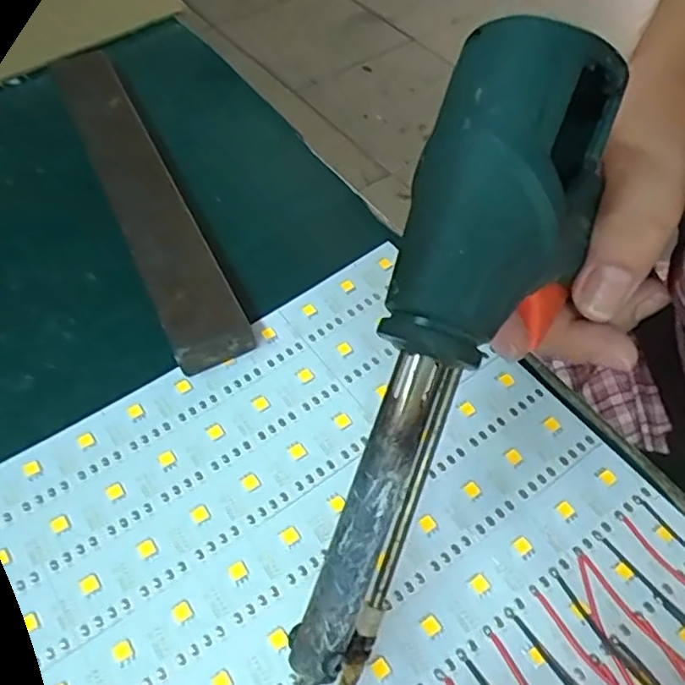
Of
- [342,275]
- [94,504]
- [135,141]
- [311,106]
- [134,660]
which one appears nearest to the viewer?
[134,660]

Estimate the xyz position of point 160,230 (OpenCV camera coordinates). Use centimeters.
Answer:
(-7.6, -4.7, 26.4)

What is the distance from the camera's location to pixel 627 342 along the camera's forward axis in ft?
0.682

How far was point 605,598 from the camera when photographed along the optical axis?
193 mm

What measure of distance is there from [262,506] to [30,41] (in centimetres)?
48.3

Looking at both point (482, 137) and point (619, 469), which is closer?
point (482, 137)

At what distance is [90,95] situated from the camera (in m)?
0.308

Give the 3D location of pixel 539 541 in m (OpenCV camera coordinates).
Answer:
(0.063, 0.064, 0.203)

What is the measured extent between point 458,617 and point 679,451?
159 millimetres

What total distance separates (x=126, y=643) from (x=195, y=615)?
0.069 feet

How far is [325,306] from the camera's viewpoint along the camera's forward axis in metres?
0.257

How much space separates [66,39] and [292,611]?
512 millimetres

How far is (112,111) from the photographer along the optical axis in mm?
306

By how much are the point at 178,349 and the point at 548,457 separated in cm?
13.6

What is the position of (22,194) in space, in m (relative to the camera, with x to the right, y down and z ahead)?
(-0.152, -0.070, 0.300)

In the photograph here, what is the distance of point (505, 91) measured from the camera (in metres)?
0.150

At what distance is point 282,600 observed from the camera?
0.641 ft

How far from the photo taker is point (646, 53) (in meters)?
0.244

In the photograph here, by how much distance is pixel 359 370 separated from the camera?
24.1cm

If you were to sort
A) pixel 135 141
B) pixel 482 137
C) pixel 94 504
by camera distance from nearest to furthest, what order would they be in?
pixel 482 137 → pixel 94 504 → pixel 135 141

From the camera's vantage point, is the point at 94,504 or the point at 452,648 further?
the point at 94,504

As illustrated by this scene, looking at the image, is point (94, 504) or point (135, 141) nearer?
point (94, 504)

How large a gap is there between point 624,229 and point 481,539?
0.105 m
